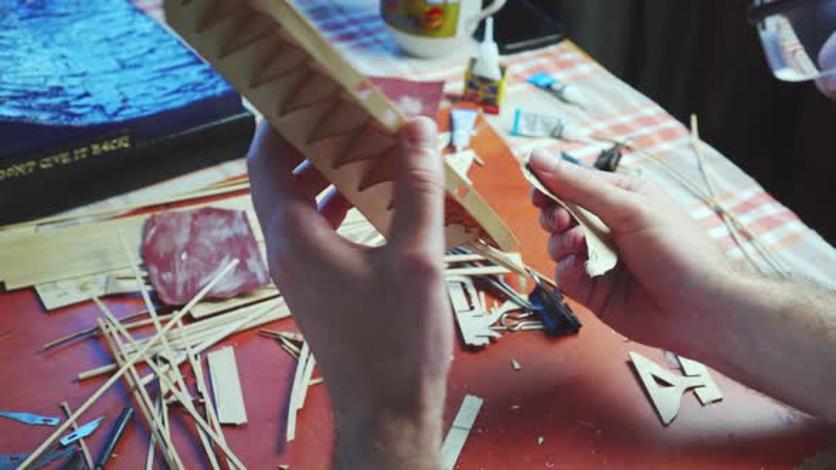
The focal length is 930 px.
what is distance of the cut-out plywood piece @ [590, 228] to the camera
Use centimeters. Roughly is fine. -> about 71cm
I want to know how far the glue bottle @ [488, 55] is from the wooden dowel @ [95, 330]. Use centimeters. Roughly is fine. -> about 48cm
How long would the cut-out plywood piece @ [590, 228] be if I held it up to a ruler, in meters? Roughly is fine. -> about 0.10m
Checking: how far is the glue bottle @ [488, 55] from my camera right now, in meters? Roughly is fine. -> about 0.96m
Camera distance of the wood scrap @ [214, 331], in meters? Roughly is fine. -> about 0.73m
